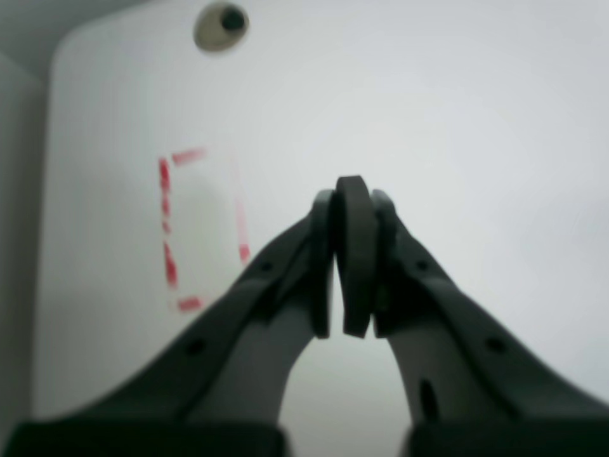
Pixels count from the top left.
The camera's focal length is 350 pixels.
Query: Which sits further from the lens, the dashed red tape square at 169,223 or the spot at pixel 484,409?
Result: The dashed red tape square at 169,223.
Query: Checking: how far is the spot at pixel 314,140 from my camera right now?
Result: Around 36.1 centimetres.
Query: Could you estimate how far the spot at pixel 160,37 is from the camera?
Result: Around 49.3 centimetres.
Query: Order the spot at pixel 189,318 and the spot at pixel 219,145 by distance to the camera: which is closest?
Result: The spot at pixel 189,318.
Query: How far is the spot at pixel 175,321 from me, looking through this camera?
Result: Around 35.2 centimetres.
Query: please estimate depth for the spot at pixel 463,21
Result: Around 34.5 centimetres.
